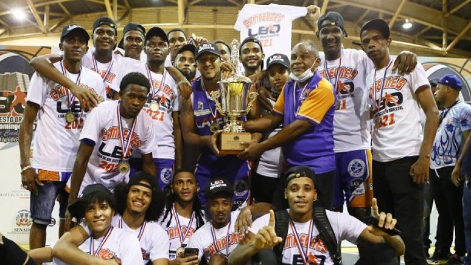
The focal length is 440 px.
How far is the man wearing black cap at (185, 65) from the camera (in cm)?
419.9
